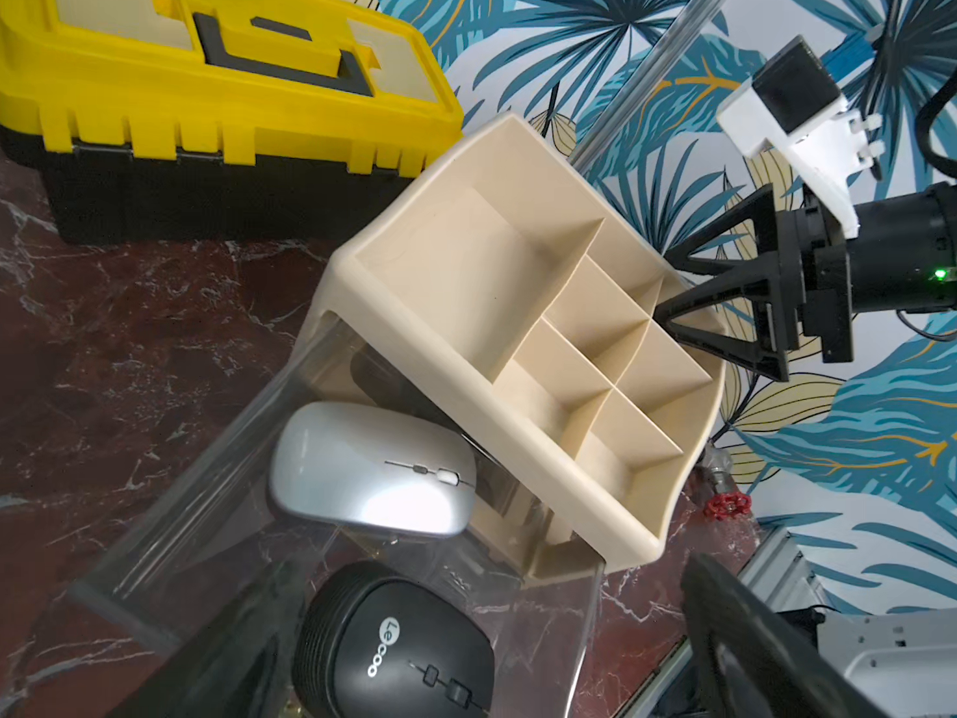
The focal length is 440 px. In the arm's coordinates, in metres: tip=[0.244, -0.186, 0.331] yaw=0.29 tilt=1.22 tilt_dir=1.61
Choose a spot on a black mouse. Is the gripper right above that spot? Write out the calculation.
Black mouse: at (395, 657)
Where the gripper would land: (313, 634)
Error right in the picture ≈ 0.034 m
Error up in the picture ≈ -0.007 m
Picture right, in the arm's axes = (cos(yaw), sin(yaw)) = (cos(0.29), sin(0.29)) = (0.958, 0.286)
Picture up, in the arm's axes = (-sin(yaw), cos(yaw)) = (-0.286, 0.958)
Move = error right × picture right + error up × picture up = 0.034 × (0.958, 0.286) + (-0.007) × (-0.286, 0.958) = (0.035, 0.003) m
Goal = tip + move = (0.244, -0.186) + (0.035, 0.003) = (0.279, -0.183) m
Distance to move = √(0.035² + 0.003²) = 0.035 m
Lined up (within 0.02 m)? 0.035 ≥ 0.02, so no
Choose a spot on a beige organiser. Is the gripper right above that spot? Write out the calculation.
Beige organiser: at (499, 283)
Where the gripper would land: (313, 634)
Error right in the picture ≈ 0.058 m
Error up in the picture ≈ 0.173 m
Picture right, in the arm's axes = (cos(yaw), sin(yaw)) = (cos(0.29), sin(0.29)) = (0.958, 0.286)
Picture up, in the arm's axes = (-sin(yaw), cos(yaw)) = (-0.286, 0.958)
Move = error right × picture right + error up × picture up = 0.058 × (0.958, 0.286) + 0.173 × (-0.286, 0.958) = (0.006, 0.182) m
Goal = tip + move = (0.244, -0.186) + (0.006, 0.182) = (0.250, -0.004) m
Distance to move = √(0.006² + 0.182²) = 0.182 m
Lined up (within 0.02 m)? 0.182 ≥ 0.02, so no
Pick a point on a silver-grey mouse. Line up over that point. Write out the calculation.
Silver-grey mouse: at (364, 464)
Where the gripper would land: (313, 634)
Error right in the picture ≈ 0.007 m
Error up in the picture ≈ 0.067 m
Picture right, in the arm's axes = (cos(yaw), sin(yaw)) = (cos(0.29), sin(0.29)) = (0.958, 0.286)
Picture up, in the arm's axes = (-sin(yaw), cos(yaw)) = (-0.286, 0.958)
Move = error right × picture right + error up × picture up = 0.007 × (0.958, 0.286) + 0.067 × (-0.286, 0.958) = (-0.012, 0.066) m
Goal = tip + move = (0.244, -0.186) + (-0.012, 0.066) = (0.232, -0.120) m
Distance to move = √((-0.012)² + 0.066²) = 0.067 m
Already lined up (within 0.02 m)? 0.067 ≥ 0.02, so no
